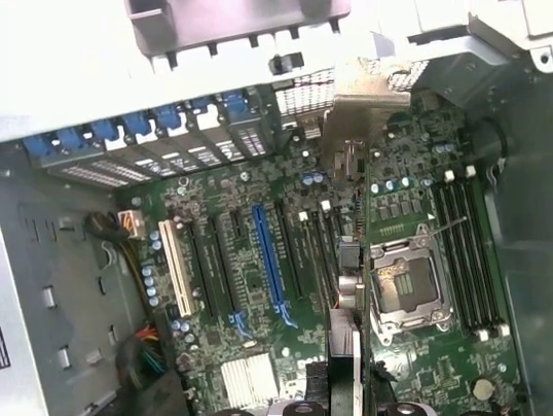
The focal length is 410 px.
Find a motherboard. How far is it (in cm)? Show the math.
Position in the image: (238, 242)
Endpoints: (167, 330), (491, 246)
Size in pixels = √((491 - 167)² + (330 - 246)²) = 335 px
Real size ≈ 30.8 cm
Depth = focal length · real size / size in pixels = 410 · 30.8 / 335 = 37.7 cm
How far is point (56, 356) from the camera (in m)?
0.238
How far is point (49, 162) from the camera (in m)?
0.255
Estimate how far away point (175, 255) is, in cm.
35.4
